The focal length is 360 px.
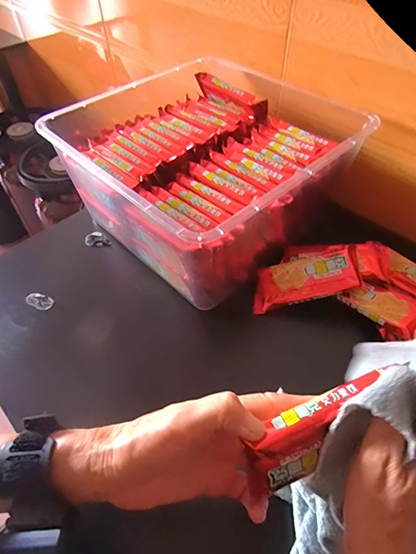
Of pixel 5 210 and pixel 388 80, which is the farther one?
pixel 5 210

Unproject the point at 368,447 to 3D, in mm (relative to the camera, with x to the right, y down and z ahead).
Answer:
(97, 104, 221)

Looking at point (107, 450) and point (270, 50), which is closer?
point (107, 450)

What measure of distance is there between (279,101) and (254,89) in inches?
1.62

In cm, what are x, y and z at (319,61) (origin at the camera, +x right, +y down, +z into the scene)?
(13.9, -26.9, 45.4)

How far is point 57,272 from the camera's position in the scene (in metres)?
0.469

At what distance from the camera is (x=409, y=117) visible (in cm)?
41.3

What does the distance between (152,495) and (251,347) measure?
22.3 cm

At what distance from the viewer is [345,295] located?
1.343 feet

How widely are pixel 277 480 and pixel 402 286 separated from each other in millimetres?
279

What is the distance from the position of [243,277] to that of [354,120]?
9.33 inches

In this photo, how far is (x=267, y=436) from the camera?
22.4 centimetres

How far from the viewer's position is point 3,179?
3.706ft

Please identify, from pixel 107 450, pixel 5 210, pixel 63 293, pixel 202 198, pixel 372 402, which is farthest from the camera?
pixel 5 210

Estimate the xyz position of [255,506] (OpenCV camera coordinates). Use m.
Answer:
(0.032, 0.154, 0.245)

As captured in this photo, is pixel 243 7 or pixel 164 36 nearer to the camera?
pixel 243 7

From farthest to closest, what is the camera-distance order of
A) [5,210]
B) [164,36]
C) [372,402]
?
[164,36] → [5,210] → [372,402]

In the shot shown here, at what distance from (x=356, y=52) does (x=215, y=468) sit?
17.92 inches

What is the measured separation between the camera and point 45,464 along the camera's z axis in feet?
0.764

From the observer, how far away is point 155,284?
471mm

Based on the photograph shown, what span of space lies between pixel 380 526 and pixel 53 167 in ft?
3.148

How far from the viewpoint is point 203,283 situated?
14.89 inches

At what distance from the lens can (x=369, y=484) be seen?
0.703 feet
